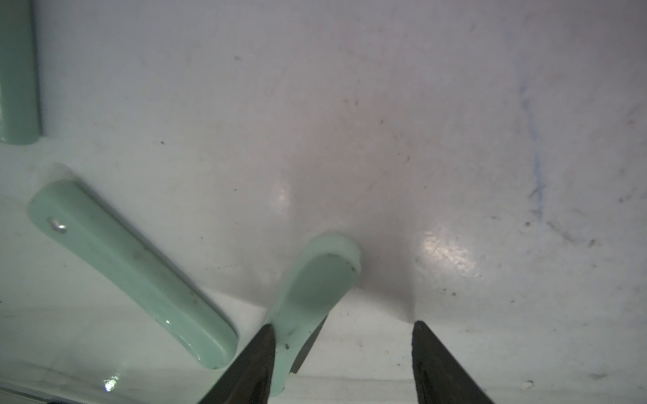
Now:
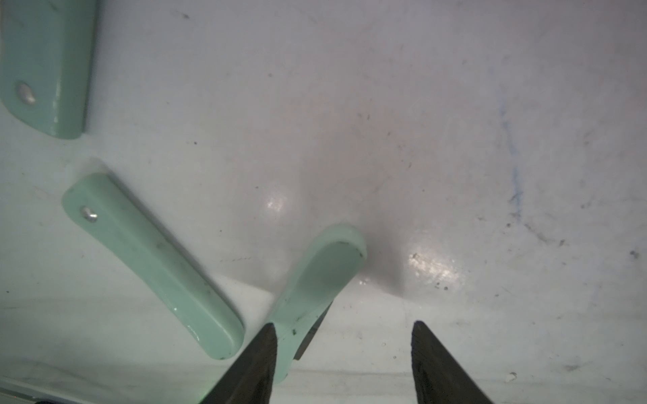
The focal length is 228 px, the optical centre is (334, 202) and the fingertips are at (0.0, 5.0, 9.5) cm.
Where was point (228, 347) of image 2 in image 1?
[221, 358]
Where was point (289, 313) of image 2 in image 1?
[280, 327]
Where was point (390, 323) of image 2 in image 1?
[392, 330]
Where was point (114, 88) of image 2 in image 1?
[64, 82]
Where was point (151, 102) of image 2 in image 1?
[107, 97]
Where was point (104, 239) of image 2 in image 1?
[78, 250]
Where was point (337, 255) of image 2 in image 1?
[326, 268]
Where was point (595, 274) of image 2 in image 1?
[631, 277]
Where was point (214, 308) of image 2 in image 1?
[202, 318]
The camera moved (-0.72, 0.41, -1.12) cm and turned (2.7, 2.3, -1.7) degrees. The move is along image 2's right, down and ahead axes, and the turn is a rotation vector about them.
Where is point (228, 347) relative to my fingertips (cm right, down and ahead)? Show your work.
In image 1: (221, 358)
Lens distortion: small
Corrected for the turn = (221, 358) rotated by (-2.7, -2.3, 1.7) degrees = (200, 374)
Shift in x = 200 - 228 = -28 px
Pixels from centre = 200 - 334 = -134 px
Depth = (focal length * move right - pixels from centre * move ahead) / shift = (228 * (-0.72) - (-134) * (-1.12)) / (-28) = (-164.16 - 150.08) / (-28) = -314.24 / (-28) = 11.2 cm
Right of the camera ~ -5.2 cm
Down from the camera ~ 6.7 cm
From the fingertips = (right, down, depth) - fingertips = (-5.2, 6.7, 11.2) - (0.0, 5.0, 9.5) = (-5.2, 1.7, 1.7) cm
Between the fingers? no
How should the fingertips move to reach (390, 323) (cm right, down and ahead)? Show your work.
In image 1: (392, 330)
Lens distortion: small
Corrected for the turn = (392, 330) rotated by (-2.7, -2.3, 1.7) degrees = (380, 345)
Shift in y = 345 - 323 = 22 px
Pixels from centre = 345 - 202 = 143 px
Depth = (focal length * move down - pixels from centre * move ahead) / shift = (228 * 0.41 - 143 * (-1.12)) / 22 = (93.48 - (-160.16)) / 22 = 253.64 / 22 = 11.5 cm
Right of the camera ~ 2.8 cm
Down from the camera ~ 5.7 cm
From the fingertips = (right, down, depth) - fingertips = (2.8, 5.7, 11.5) - (0.0, 5.0, 9.5) = (2.8, 0.7, 2.0) cm
Between the fingers? maybe
